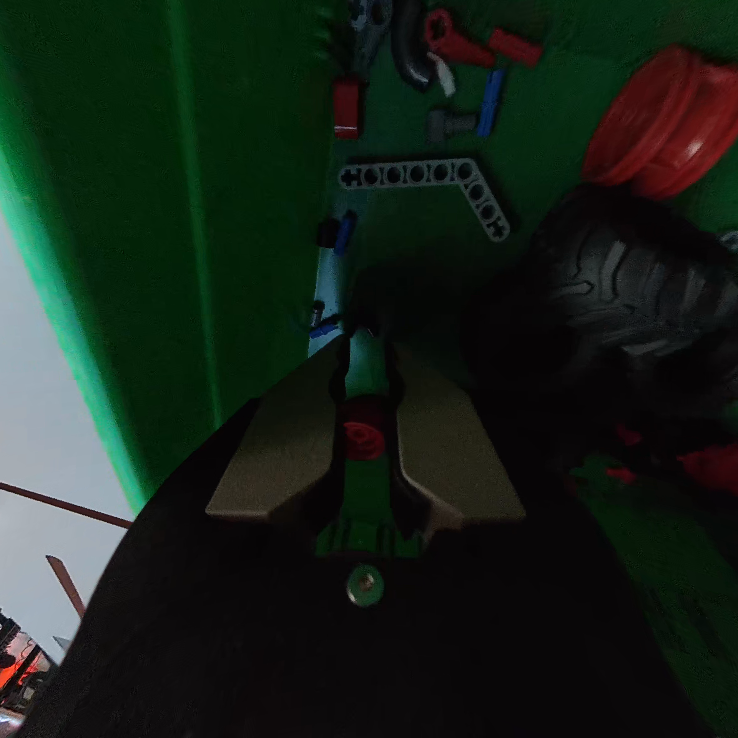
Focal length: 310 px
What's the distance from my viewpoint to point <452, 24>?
8.9 centimetres.

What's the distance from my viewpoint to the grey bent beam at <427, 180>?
11.1 centimetres.

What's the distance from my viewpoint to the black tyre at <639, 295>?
7.6 centimetres.

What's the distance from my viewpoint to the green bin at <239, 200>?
7.0 centimetres.

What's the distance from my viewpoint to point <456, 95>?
10.0 centimetres.

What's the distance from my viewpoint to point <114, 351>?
5.2 centimetres.

